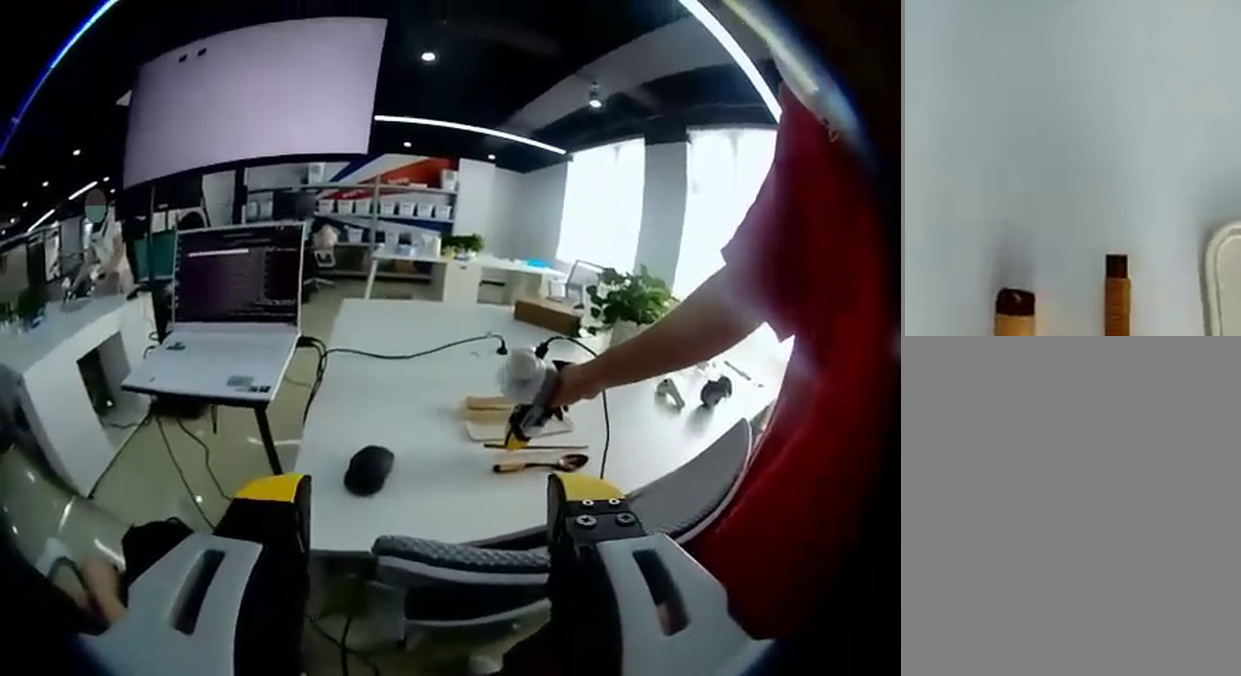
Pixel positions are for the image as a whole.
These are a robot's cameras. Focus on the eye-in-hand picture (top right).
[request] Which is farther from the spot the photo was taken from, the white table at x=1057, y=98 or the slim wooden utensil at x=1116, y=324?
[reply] The white table
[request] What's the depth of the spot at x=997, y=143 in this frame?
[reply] 16.0 centimetres
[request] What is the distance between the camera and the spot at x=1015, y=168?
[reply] 15.6 centimetres
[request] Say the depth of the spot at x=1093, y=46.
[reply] 17.5 centimetres
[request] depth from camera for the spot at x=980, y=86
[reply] 16.9 centimetres
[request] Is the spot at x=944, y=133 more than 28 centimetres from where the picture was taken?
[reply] No
